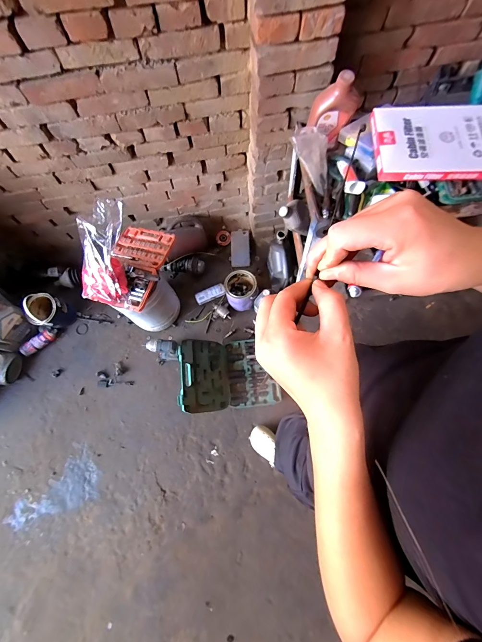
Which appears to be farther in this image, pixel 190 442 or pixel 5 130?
pixel 190 442

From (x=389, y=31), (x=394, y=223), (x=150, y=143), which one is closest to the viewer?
(x=394, y=223)

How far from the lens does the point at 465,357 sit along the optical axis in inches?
9.17

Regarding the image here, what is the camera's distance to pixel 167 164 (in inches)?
45.67

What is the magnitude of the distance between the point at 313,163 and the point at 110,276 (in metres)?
0.751

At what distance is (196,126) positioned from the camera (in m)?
1.028

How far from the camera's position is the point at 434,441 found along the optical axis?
0.202 metres

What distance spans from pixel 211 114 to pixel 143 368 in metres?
1.090

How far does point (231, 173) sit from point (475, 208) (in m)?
0.908

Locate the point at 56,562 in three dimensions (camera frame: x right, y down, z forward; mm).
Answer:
(-732, 960, 1129)

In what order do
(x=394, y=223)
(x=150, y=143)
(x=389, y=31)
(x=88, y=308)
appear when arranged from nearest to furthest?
(x=394, y=223) < (x=389, y=31) < (x=150, y=143) < (x=88, y=308)

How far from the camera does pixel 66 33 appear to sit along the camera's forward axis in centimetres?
74.4

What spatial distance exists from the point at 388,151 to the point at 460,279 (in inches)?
25.76

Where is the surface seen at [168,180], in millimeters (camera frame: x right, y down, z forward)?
(-317, -612, 1237)

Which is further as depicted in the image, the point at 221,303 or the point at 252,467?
the point at 221,303

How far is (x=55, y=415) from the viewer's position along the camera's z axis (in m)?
1.302

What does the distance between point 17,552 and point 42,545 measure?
9.8cm

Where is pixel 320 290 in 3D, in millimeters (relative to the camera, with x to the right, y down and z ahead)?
(67, -26, 239)

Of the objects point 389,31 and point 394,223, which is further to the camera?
point 389,31

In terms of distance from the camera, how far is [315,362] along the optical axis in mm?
216

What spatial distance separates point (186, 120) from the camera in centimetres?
100.2

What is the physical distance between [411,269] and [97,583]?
1544 millimetres

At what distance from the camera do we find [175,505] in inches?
47.36
